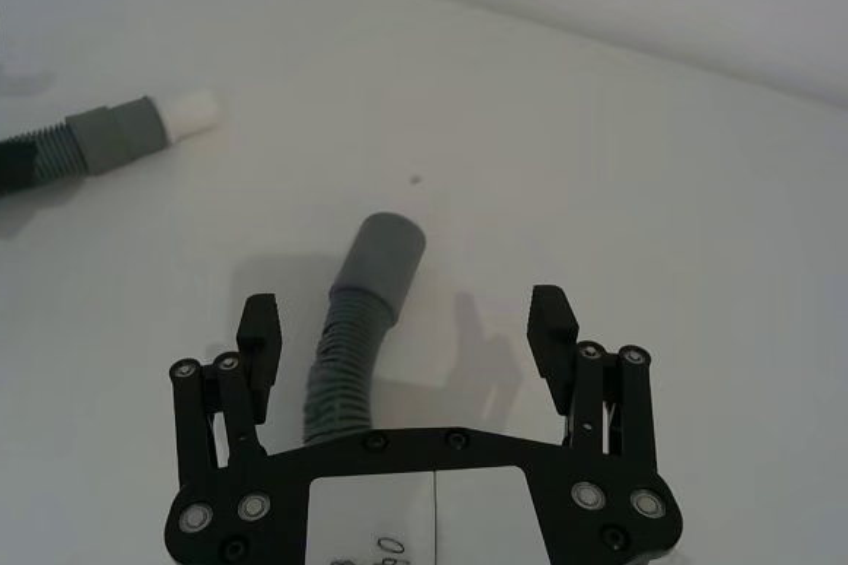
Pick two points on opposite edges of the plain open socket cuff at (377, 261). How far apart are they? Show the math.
Physical size ≈ 2.6 cm
Edge pixels: (350, 249), (412, 278)
Size in pixels = √((412 - 350)² + (278 - 249)²) = 68 px
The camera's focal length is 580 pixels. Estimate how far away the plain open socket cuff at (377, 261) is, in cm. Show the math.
Depth = focal length × physical size / size in pixels = 580 × 2.6 / 68 = 22.2 cm
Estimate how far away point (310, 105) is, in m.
0.28
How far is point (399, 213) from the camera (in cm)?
25.1
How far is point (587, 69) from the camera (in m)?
0.32
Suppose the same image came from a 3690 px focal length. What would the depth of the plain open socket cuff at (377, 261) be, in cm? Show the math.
Depth = focal length × physical size / size in pixels = 3690 × 2.6 / 68 = 141.1 cm
